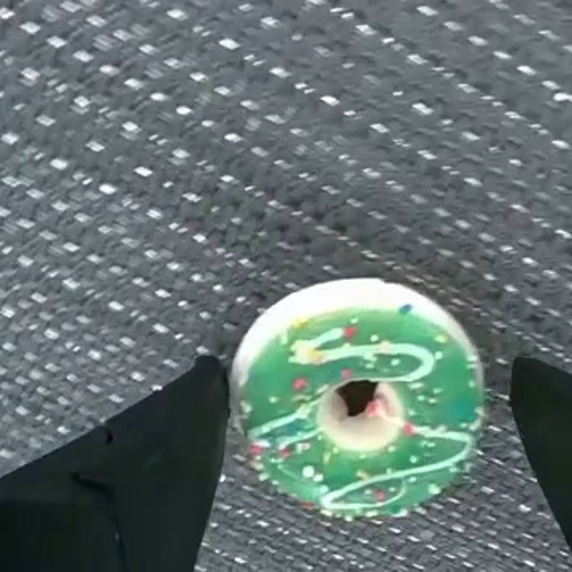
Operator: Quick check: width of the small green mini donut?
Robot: about 43mm
